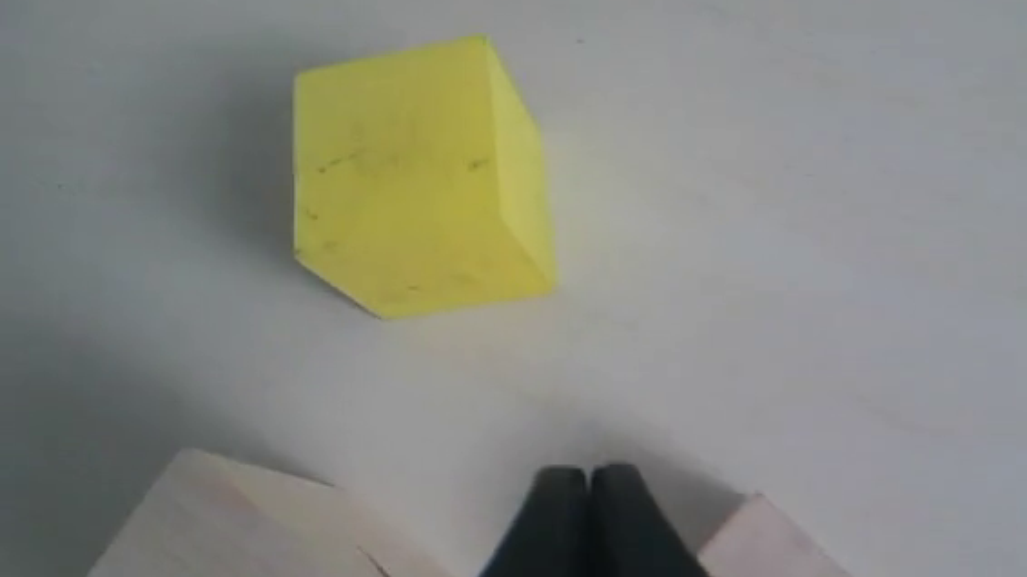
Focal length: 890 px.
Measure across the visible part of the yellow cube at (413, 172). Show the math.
Physical span: about 8.0 cm
Edge pixels: (395, 55), (436, 309)
Span in pixels = sqrt((436 - 395)^2 + (309 - 55)^2) = 257 px
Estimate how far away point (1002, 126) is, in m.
0.278
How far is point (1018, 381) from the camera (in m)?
0.251
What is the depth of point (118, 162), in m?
0.346
